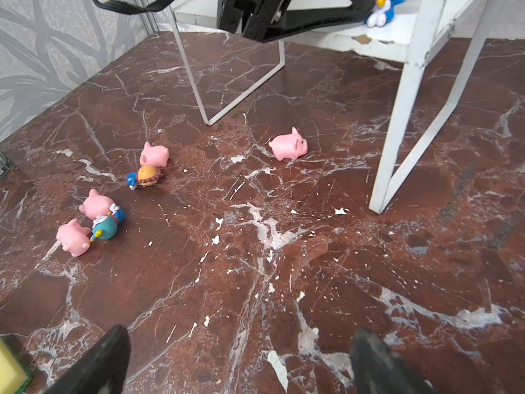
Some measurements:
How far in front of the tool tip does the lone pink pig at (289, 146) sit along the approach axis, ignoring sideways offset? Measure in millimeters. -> 263
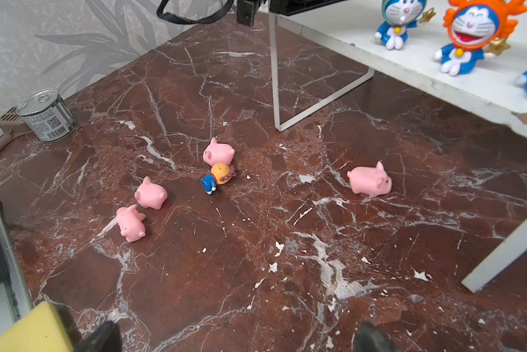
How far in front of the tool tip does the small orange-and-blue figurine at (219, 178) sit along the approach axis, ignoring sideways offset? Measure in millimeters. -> 267
